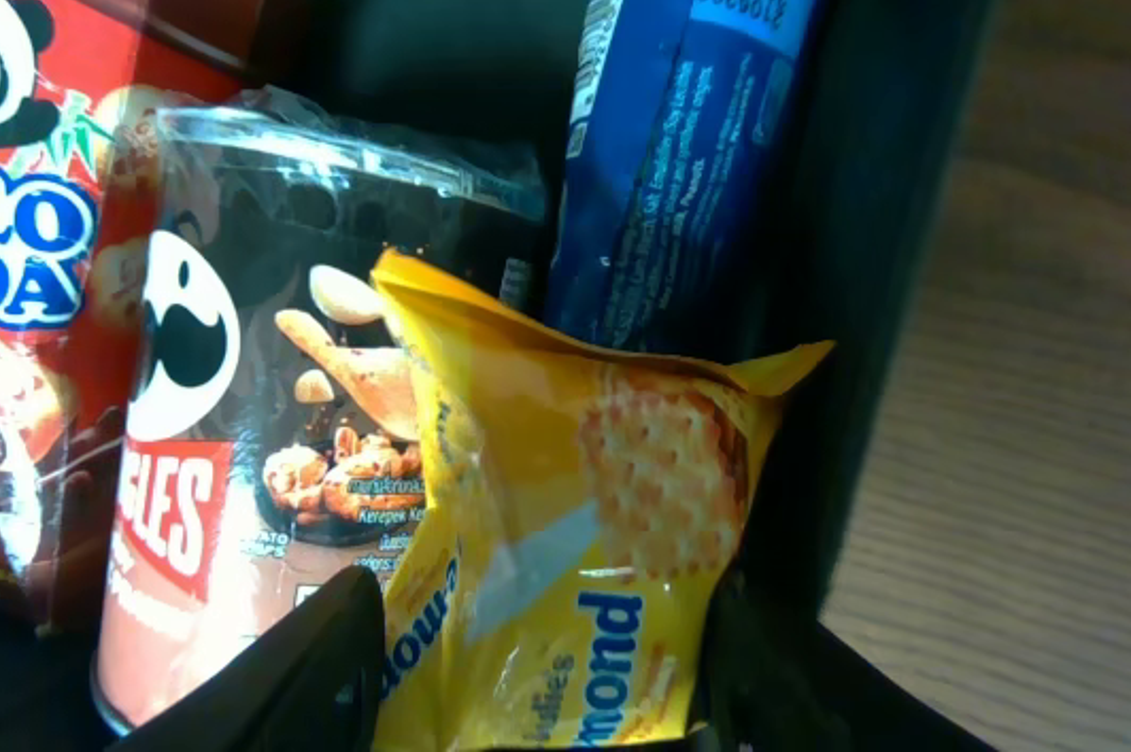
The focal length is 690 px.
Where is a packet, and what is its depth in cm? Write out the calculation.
Pixel: (687, 60)
Edges: (568, 138), (762, 177)
Span in the image = sqrt((762 - 568)**2 + (177 - 138)**2) = 198 px
Actual span ~ 3.5 cm
Distance from the camera = focal length * actual span / span in the image = 690 * 3.5 / 198 = 12.2 cm
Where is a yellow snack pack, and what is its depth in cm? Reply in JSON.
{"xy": [594, 445], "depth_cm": 8.4}
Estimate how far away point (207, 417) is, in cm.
10.6
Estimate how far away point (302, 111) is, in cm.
10.6
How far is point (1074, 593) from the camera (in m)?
0.161
